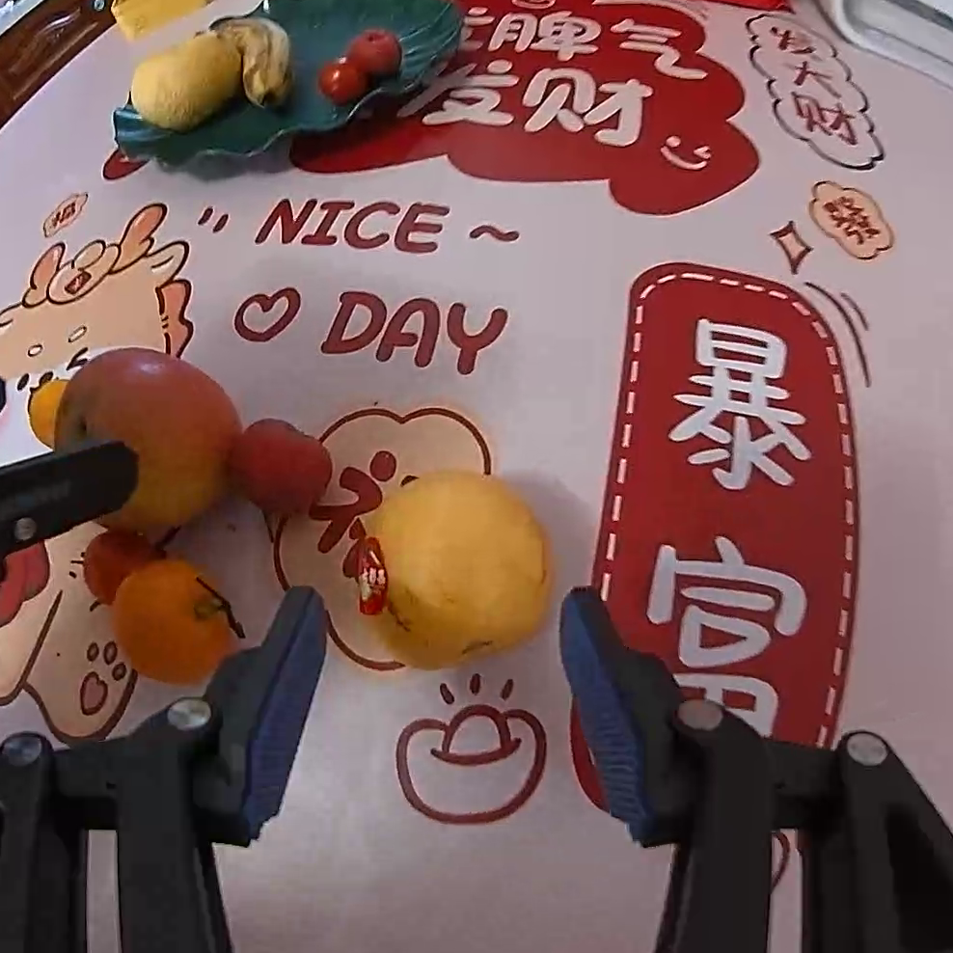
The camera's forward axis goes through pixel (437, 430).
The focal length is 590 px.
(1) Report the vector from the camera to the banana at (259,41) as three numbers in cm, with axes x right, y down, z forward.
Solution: (-11.5, -25.6, 29.6)
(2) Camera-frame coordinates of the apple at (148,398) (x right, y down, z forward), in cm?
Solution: (-9.2, -1.5, 16.8)
